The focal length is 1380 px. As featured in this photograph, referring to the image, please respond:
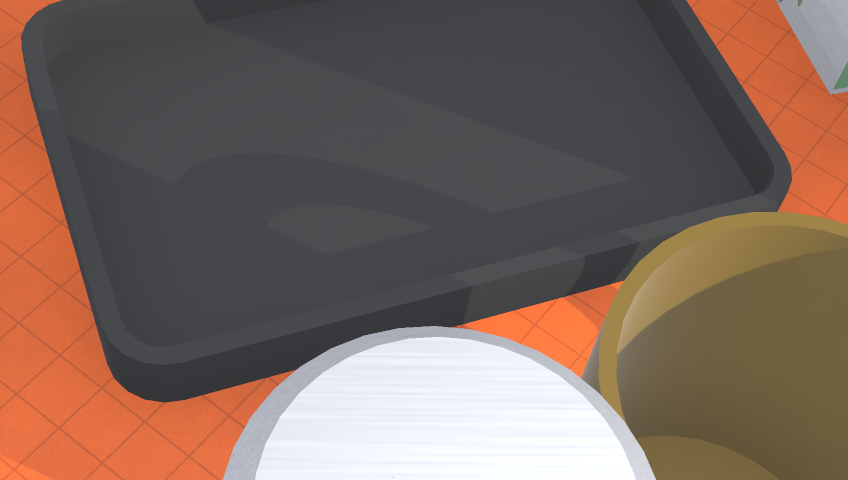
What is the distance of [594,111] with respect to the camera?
0.371 m

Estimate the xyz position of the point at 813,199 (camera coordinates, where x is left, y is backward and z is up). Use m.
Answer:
(-0.103, -0.365, 0.011)

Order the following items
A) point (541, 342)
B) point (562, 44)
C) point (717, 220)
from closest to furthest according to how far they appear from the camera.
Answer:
point (717, 220) → point (541, 342) → point (562, 44)

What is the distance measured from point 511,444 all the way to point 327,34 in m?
0.231

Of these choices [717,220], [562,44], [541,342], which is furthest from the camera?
[562,44]

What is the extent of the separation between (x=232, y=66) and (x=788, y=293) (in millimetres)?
167

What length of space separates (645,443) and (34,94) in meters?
0.168

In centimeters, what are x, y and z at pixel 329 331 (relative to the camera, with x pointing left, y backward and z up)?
(2.1, -31.0, -2.1)

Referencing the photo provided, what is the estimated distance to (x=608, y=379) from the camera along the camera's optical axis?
22.6cm

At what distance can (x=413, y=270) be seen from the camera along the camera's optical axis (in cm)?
33.5

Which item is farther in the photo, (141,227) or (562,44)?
(562,44)

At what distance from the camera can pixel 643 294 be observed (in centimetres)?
24.5

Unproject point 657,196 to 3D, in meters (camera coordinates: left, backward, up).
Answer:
(-0.060, -0.356, 0.011)

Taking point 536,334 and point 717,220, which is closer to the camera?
point 717,220

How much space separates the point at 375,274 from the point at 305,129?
4.8 centimetres

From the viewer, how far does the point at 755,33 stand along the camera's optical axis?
1.308ft

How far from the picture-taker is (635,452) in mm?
167

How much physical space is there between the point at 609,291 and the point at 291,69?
0.339 ft

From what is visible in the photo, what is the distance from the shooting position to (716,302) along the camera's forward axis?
268 millimetres

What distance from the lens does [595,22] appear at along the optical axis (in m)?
0.390

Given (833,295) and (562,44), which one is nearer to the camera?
(833,295)

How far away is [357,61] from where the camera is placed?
372 millimetres

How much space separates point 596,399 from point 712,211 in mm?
176
